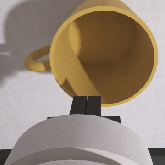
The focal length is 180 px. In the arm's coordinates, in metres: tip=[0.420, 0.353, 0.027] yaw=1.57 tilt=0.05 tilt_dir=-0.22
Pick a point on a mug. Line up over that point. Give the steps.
Mug: pixel (100, 53)
Going straight down, the gripper lands at: (92, 58)
Offset right in the image ~ 0.010 m
Offset up in the image ~ 0.007 m
Image right, in the arm's axes = (cos(yaw), sin(yaw)) = (cos(1.57), sin(1.57)) = (0.001, 1.000)
Image up, in the arm's axes = (-sin(yaw), cos(yaw)) = (-1.000, 0.001)
Move = offset right * image right + offset up * image up = 0.010 * (0.001, 1.000) + 0.007 * (-1.000, 0.001) = (-0.007, 0.010) m
Goal = tip + move = (0.420, 0.353) + (-0.007, 0.010) = (0.413, 0.363) m
Length of the move = sqrt((-0.007)**2 + 0.010**2) = 0.012 m
Lined up already (within 0.02 m)? 0.012 < 0.02, so yes
